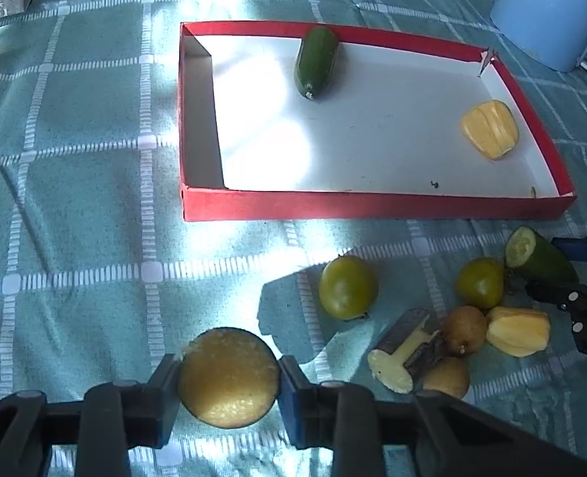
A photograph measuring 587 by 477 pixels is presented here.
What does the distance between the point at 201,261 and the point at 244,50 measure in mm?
208

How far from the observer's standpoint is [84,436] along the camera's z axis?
6.9cm

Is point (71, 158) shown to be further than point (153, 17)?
No

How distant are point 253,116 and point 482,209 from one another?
0.603 feet

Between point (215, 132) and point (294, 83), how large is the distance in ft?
0.295

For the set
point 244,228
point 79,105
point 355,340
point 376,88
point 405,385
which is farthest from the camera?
point 376,88

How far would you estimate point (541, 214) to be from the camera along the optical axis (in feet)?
1.066

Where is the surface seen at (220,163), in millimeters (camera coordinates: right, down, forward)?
(-49, -51, 295)

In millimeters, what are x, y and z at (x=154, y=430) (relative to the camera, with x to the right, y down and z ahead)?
(-30, 43, 87)

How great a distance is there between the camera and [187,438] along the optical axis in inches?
7.99

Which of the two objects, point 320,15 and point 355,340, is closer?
point 355,340

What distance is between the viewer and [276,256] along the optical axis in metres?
0.270

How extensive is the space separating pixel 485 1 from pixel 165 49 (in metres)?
0.509

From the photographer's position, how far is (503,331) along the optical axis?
246 mm

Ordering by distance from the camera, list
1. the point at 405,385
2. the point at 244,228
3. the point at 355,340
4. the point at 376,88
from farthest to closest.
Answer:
the point at 376,88 → the point at 244,228 → the point at 355,340 → the point at 405,385

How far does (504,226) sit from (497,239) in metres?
0.019

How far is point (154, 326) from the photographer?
231 mm

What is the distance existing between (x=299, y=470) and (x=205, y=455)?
5.0cm

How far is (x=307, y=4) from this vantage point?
1.441 feet

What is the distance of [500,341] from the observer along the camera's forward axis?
25.3cm

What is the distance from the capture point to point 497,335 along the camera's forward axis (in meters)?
0.250

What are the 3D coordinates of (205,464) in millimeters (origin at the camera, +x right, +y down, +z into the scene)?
(-42, 115, 199)

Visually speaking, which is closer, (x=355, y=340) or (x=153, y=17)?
(x=355, y=340)
